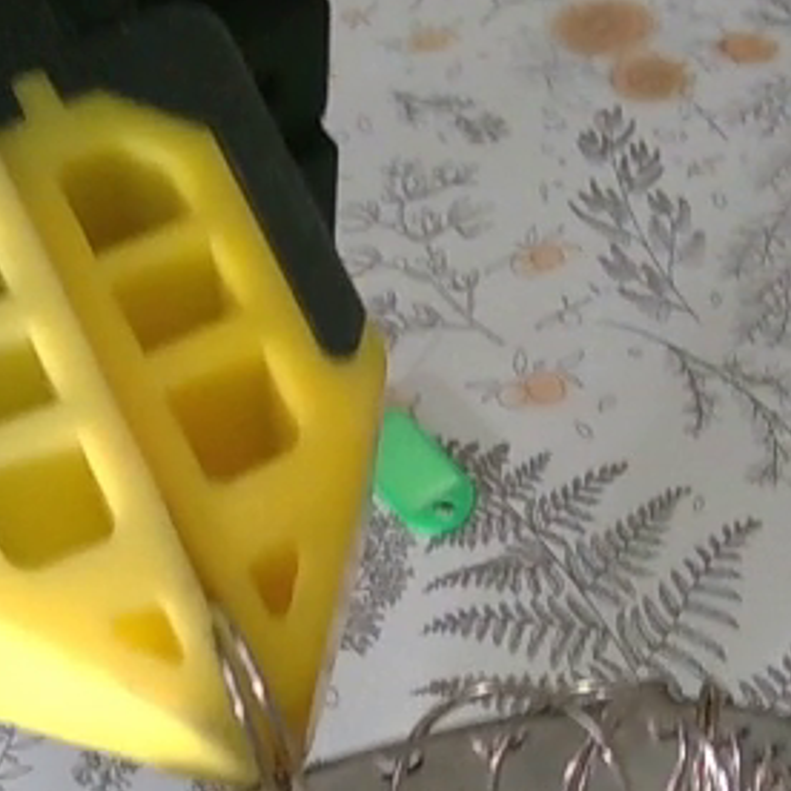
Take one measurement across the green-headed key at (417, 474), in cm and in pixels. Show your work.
Actual size ~ 2.3 cm
Opposite edges: (387, 505), (444, 448)
Size in pixels = sqrt((444 - 387)**2 + (505 - 448)**2) = 81 px
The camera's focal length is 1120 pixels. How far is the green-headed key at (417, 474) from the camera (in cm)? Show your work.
Distance = focal length * actual size / size in pixels = 1120 * 2.3 / 81 = 31.8 cm
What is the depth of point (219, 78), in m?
0.111
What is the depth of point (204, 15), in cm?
11.3
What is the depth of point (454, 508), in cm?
31.0
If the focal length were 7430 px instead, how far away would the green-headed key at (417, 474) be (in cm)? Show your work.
Distance = focal length * actual size / size in pixels = 7430 * 2.3 / 81 = 211.0 cm
